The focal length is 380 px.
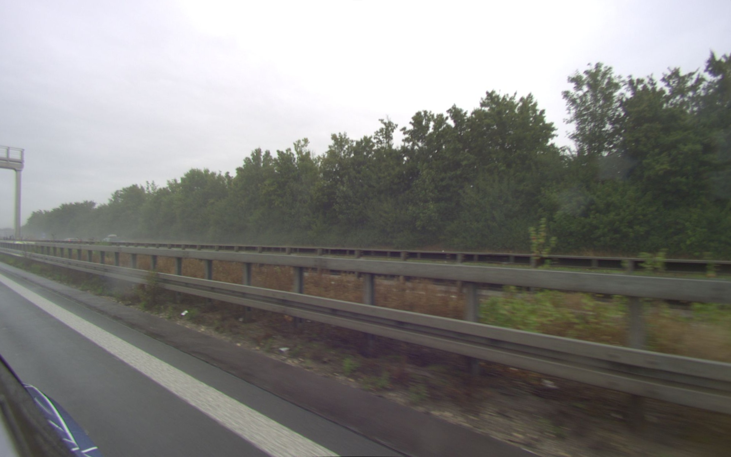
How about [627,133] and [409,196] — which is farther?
[409,196]

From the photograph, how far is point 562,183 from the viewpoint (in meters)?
26.2

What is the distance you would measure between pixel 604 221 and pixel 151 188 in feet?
263

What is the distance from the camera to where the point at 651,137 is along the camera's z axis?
79.4ft

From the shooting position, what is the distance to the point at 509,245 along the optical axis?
2792 centimetres

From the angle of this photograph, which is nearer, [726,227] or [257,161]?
[726,227]

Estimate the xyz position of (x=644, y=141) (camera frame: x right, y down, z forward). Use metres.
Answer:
(17.45, -5.14, 23.29)

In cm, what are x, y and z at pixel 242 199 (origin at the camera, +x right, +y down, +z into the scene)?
(-1669, -384, 5414)

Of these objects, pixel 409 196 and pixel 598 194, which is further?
pixel 409 196

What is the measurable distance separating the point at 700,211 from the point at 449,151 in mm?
17027

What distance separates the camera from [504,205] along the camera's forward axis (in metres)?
28.7

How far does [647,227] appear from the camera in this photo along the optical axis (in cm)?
2237

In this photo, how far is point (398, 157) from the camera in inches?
1443

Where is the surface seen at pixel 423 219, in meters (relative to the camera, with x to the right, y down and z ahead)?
(5.37, -0.65, 32.20)

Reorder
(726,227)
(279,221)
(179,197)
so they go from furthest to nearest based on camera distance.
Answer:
(179,197) → (279,221) → (726,227)

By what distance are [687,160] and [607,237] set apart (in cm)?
583

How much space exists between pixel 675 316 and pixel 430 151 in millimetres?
32631

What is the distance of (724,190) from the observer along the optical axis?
21.2 meters

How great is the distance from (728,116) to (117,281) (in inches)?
1269

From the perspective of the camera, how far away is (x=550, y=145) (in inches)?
1291

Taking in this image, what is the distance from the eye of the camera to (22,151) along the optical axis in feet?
111

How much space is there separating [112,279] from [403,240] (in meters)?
25.2

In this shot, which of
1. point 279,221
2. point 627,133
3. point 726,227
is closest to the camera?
point 726,227
